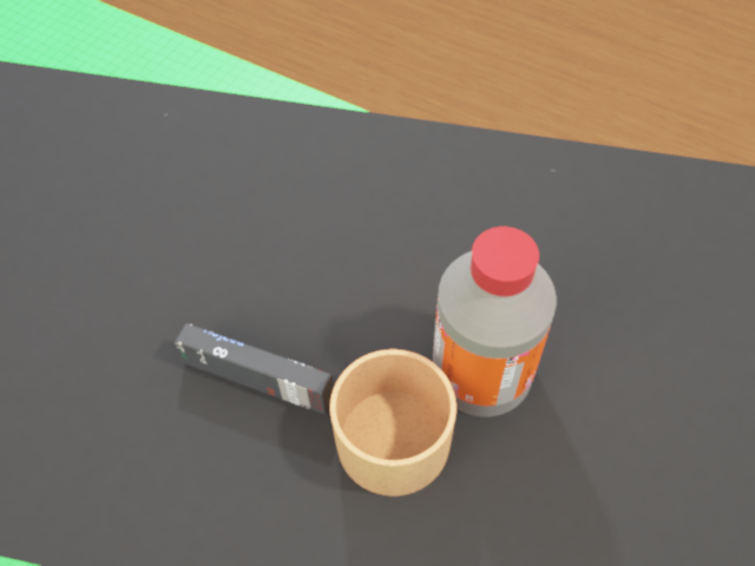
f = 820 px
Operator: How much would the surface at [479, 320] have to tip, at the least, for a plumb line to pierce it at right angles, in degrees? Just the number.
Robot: 56
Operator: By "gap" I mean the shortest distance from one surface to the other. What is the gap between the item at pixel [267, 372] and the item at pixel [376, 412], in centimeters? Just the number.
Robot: 0.9
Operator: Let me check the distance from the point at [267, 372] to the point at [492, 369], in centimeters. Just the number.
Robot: 12.2
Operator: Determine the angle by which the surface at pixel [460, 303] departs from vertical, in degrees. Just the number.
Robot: 34
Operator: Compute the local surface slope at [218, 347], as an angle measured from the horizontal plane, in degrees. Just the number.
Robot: 0
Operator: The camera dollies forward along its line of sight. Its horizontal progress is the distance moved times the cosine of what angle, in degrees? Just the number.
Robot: 57
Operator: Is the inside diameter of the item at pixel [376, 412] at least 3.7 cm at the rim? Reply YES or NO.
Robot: YES.
